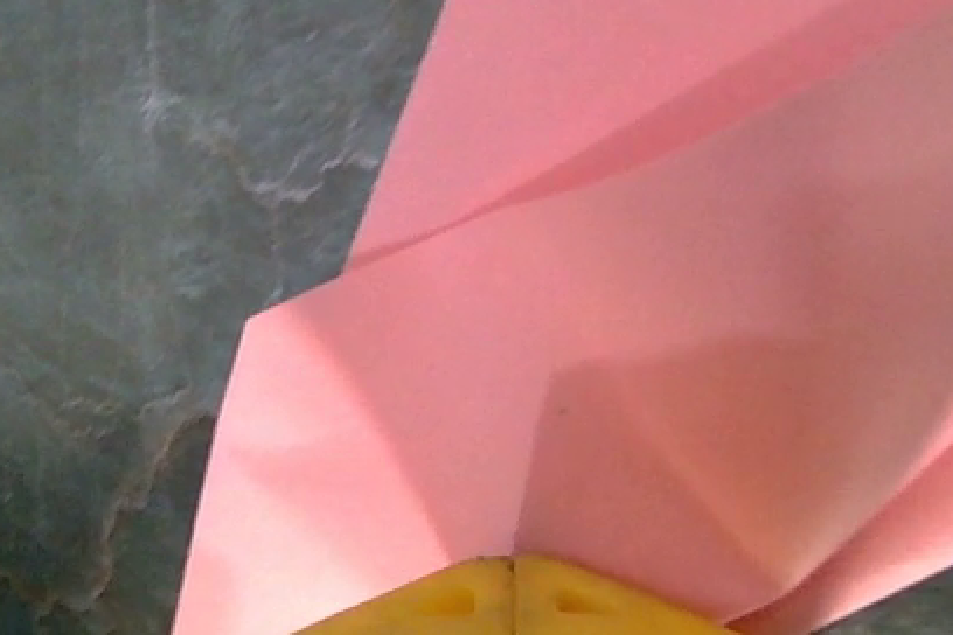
1. What distance lies between the paper at pixel (809, 232) and the tips of the gripper? [centimeters] Roughly is fine.
5
